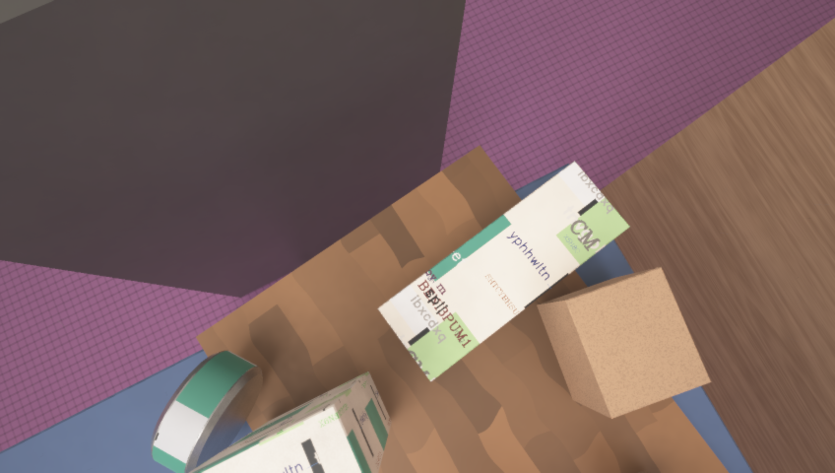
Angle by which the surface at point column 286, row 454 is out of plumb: 90 deg
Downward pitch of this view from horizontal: 80 deg
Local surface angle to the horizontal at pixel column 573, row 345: 90 deg
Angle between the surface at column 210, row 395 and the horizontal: 30 deg
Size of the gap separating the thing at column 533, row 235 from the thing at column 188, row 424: 9.9 cm
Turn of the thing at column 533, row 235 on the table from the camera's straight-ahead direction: 53 deg
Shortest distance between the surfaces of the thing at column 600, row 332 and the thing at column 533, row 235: 0.9 cm
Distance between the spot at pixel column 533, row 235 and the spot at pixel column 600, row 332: 8.7 cm
